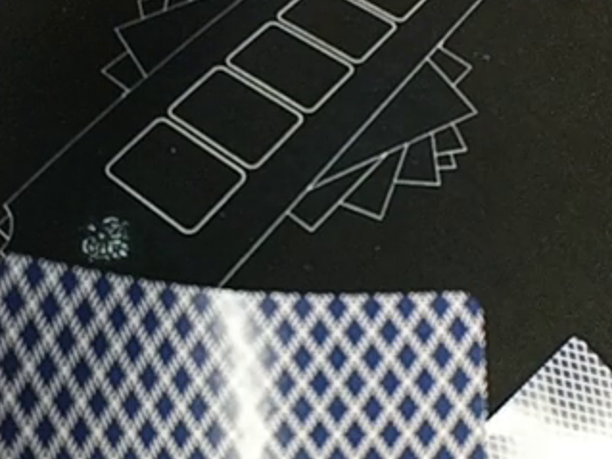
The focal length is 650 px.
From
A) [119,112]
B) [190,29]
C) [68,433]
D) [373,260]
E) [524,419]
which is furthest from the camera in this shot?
[190,29]

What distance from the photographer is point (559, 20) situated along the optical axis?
11.67 inches

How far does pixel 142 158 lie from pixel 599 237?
181 millimetres

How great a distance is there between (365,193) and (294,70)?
2.57 inches

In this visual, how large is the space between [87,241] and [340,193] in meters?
0.094

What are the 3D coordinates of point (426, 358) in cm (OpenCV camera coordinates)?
(1.4, 1.5, 7.3)

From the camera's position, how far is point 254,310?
0.220 feet

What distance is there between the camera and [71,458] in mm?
57

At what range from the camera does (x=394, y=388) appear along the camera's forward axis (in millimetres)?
71

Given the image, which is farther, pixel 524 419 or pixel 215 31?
pixel 215 31

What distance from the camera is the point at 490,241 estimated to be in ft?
0.766

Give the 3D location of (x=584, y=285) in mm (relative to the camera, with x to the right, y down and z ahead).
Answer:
(105, 20, 227)

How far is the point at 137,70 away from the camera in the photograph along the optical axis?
262 mm

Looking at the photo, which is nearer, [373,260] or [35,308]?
[35,308]

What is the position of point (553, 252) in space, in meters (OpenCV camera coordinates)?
(0.094, 0.008, 0.233)

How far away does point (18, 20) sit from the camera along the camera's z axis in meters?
0.274

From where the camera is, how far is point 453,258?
22.9 cm

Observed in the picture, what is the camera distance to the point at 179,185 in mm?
236

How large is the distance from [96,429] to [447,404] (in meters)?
0.040

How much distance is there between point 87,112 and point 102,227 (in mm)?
55

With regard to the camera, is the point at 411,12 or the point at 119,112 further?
the point at 411,12

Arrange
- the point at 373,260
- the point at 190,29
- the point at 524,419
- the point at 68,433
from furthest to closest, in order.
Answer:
the point at 190,29 → the point at 373,260 → the point at 524,419 → the point at 68,433

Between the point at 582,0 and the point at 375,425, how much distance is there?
30.9 cm
